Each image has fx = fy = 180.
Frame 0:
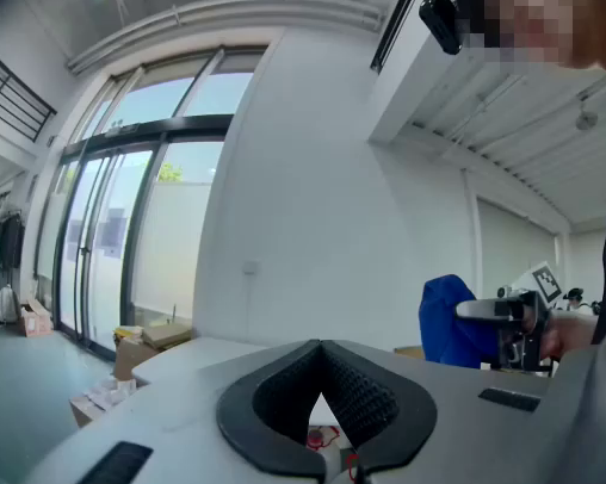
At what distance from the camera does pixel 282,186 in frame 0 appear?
1.27 m from the camera.

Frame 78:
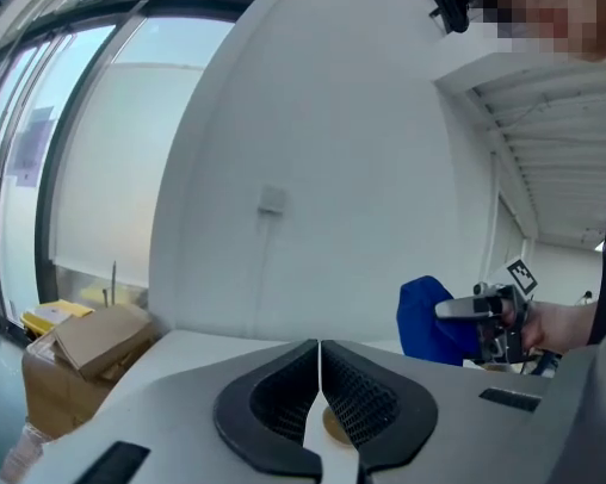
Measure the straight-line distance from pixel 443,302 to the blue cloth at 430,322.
The distance is about 0.03 m.

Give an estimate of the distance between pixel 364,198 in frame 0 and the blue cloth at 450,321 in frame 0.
1.22 m or so.

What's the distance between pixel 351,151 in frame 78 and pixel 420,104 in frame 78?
Around 0.67 m.

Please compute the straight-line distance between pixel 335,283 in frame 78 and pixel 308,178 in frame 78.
It's about 0.43 m.

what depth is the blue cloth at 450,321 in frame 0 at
Around 0.18 m.

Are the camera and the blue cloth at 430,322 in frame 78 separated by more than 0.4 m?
nope

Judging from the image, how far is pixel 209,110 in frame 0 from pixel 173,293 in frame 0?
approx 2.07 m

